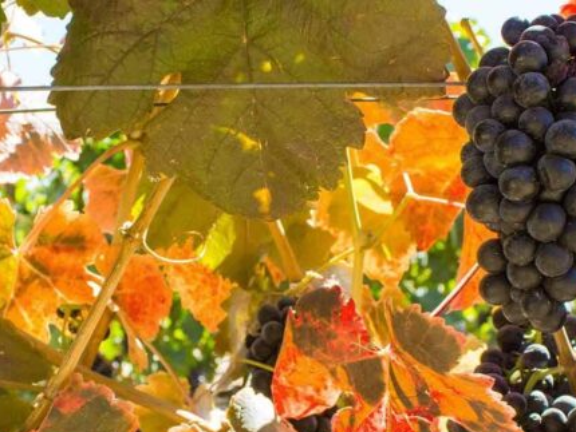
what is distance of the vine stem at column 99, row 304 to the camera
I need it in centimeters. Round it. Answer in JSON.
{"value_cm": 95}
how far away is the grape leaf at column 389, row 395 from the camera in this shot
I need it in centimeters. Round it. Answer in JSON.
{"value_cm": 91}
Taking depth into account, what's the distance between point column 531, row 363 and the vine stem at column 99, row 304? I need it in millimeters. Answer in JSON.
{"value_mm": 210}
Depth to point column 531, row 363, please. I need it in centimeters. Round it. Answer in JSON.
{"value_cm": 95}
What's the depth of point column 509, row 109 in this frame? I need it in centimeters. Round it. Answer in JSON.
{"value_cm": 78}
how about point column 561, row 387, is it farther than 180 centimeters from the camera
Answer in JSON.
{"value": false}
